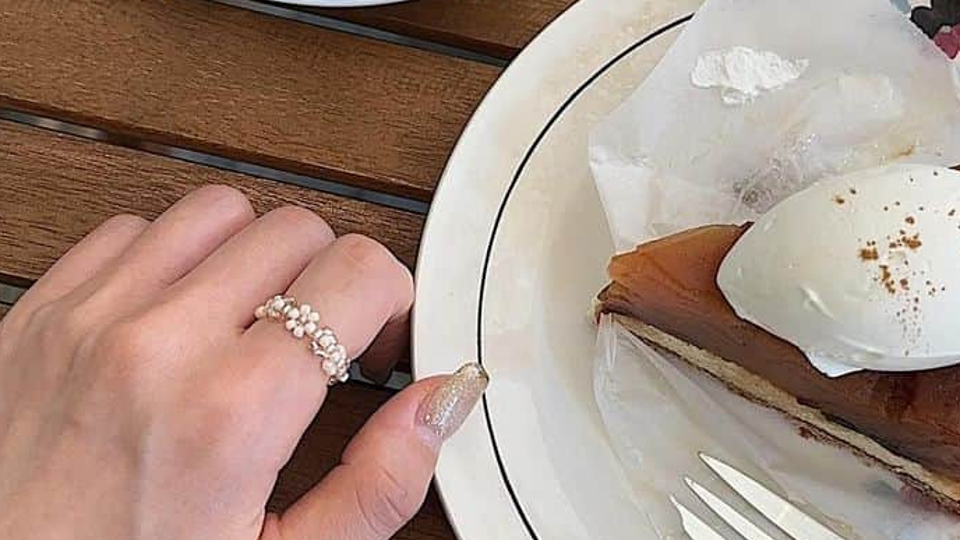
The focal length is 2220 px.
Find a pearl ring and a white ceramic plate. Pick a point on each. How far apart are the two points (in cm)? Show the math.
Pearl ring: at (309, 332), depth ≈ 45.2 cm
White ceramic plate: at (589, 514), depth ≈ 46.9 cm
Gap in the image plane ≈ 6.9 cm
Depth gap = 46.9 - 45.2 = 1.7 cm
Straight-line distance = sqrt(gap in the image plane^2 + depth gap^2) = sqrt(6.9^2 + 1.7^2) = 7.1 cm
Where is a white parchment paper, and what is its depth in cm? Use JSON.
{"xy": [801, 141], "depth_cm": 50.8}
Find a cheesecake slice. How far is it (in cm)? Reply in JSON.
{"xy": [867, 408], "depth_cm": 48.8}
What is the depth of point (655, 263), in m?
0.483
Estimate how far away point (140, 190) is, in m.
0.499
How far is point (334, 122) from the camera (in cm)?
50.8
